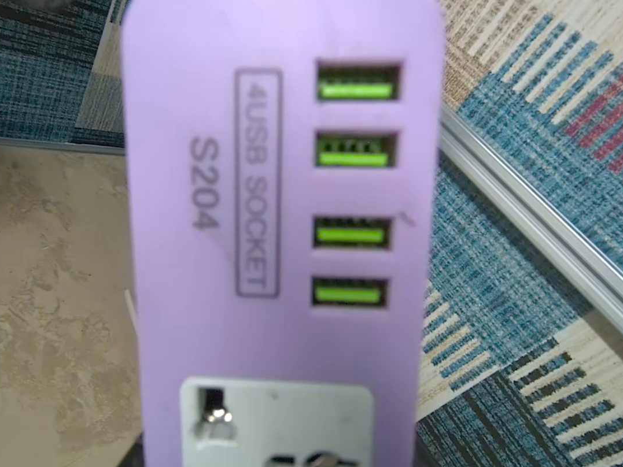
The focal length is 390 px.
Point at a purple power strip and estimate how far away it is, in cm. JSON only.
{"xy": [231, 42], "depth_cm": 5.7}
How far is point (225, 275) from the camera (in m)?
0.062
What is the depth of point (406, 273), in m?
0.060
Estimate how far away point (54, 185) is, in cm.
58.1
